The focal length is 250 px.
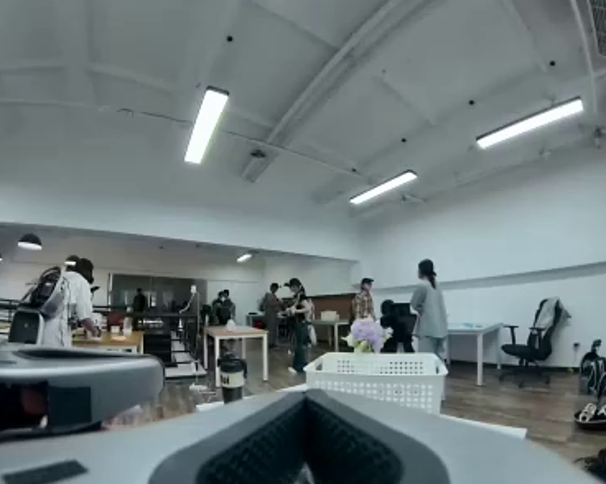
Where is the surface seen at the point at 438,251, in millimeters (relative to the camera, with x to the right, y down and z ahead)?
(2526, 135, 4272)

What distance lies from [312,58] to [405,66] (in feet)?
3.330

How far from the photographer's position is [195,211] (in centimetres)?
397.1

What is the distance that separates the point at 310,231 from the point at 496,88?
394.5 cm

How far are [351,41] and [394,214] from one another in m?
3.795

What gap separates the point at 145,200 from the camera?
11.714 ft

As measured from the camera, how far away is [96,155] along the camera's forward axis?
320.5cm

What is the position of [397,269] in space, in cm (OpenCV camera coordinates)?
(199.8, 55.3, 500.0)

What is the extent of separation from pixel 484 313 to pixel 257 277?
16.043 feet

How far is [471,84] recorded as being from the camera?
237.5 cm

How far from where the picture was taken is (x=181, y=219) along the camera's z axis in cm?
382.2

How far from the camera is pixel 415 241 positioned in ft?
15.471

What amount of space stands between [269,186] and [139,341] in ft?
11.685

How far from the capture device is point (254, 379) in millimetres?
3441

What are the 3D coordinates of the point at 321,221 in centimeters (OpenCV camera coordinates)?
(41.3, -45.2, 538.2)

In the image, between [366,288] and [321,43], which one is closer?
[321,43]

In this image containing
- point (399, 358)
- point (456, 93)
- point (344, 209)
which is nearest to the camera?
point (399, 358)

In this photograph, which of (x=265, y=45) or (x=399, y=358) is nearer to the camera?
(x=399, y=358)

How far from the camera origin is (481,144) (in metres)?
2.449

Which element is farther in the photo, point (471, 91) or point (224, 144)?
point (224, 144)

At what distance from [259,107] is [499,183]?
3.868 m

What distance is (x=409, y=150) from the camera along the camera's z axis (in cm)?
370.5

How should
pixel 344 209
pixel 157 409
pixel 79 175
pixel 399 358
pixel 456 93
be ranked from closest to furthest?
pixel 399 358
pixel 157 409
pixel 456 93
pixel 79 175
pixel 344 209
